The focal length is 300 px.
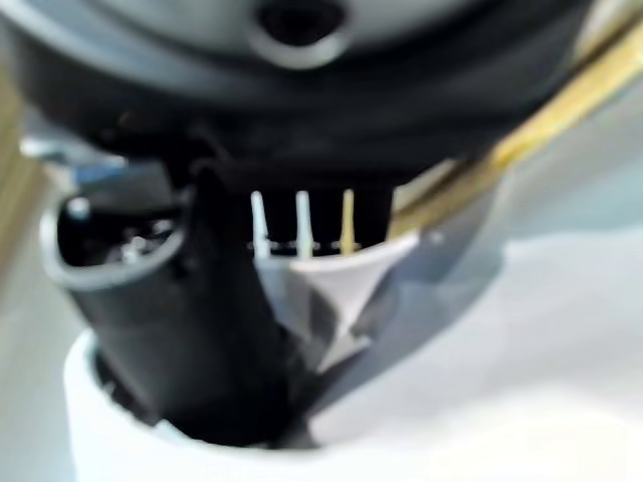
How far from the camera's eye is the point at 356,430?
0.277ft

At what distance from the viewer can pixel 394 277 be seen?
134 millimetres

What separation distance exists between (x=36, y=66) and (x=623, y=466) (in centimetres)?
13.3

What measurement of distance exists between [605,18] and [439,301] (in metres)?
0.118

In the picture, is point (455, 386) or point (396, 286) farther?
point (396, 286)

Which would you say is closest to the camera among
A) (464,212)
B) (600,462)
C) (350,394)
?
(600,462)

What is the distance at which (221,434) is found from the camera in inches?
2.87

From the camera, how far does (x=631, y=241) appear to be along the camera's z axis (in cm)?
9.7

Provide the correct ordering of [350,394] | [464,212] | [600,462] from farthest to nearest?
[464,212] → [350,394] → [600,462]

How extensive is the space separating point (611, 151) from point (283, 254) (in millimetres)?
130

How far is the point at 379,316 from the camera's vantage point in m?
0.124

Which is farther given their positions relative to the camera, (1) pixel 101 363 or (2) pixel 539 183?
(2) pixel 539 183

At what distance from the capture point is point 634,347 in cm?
8.3

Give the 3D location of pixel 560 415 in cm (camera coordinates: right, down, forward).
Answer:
(6.4, 4.4, 7.9)

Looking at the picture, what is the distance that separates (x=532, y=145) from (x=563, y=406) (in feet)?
0.374

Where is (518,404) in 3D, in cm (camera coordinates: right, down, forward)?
(5.5, 4.3, 8.3)

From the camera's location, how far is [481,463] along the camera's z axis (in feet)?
0.226

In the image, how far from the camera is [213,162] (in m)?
0.056

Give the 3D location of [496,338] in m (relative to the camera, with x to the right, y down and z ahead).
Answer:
(0.058, 0.029, 0.099)

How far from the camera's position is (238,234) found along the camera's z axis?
61 mm

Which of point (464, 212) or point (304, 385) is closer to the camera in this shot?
point (304, 385)

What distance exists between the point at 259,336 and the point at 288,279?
0.042 m
